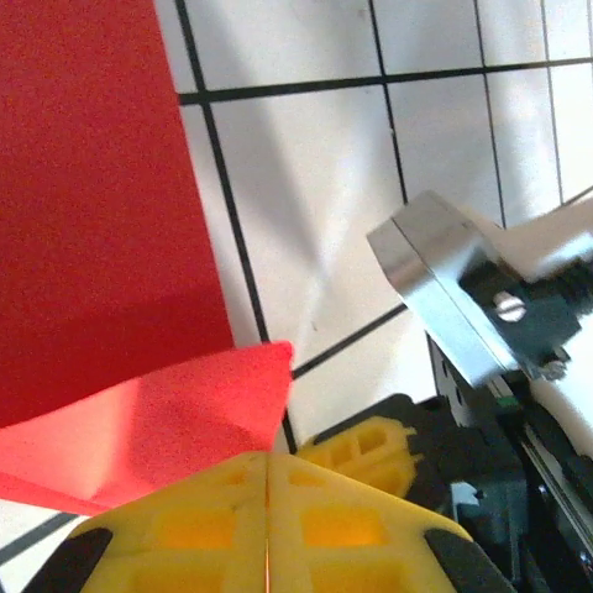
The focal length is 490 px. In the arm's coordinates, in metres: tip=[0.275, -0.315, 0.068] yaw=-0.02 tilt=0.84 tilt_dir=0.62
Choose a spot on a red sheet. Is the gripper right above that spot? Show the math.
Red sheet: at (38, 256)
Spot straight below the gripper: (131, 424)
Gap right in the image: about -0.023 m
Gap up in the image: about 0.046 m
Image right, in the arm's axes = (cos(yaw), sin(yaw)) = (cos(-0.02), sin(-0.02)) = (1.000, -0.020)
Image up, in the arm's axes = (-sin(yaw), cos(yaw)) = (0.020, 1.000)
Move = gap right * image right + gap up * image up = -0.023 * (1.000, -0.020) + 0.046 * (0.020, 1.000) = (-0.022, 0.046) m
Target = tip + move = (0.275, -0.315) + (-0.022, 0.046) = (0.253, -0.269) m
Distance to move = sqrt((-0.022)^2 + 0.046^2) = 0.051 m
Lined up (within 0.02 m)? 0.051 >= 0.02, so no
